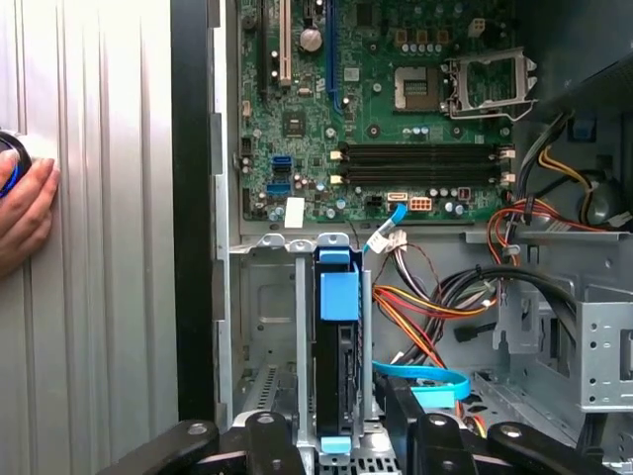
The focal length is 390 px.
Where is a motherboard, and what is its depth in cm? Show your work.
Location: (377, 101)
Opposite edges: (240, 111), (511, 111)
Size in the image = 511 − 240 = 271 px
Actual size ≈ 23.5 cm
Depth = focal length × actual size / size in the image = 390 × 23.5 / 271 = 33.8 cm
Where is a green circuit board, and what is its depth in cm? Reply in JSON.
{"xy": [388, 39], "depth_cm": 34.5}
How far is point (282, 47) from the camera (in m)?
0.34
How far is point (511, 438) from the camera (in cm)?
10.1
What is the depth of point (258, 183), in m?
0.35
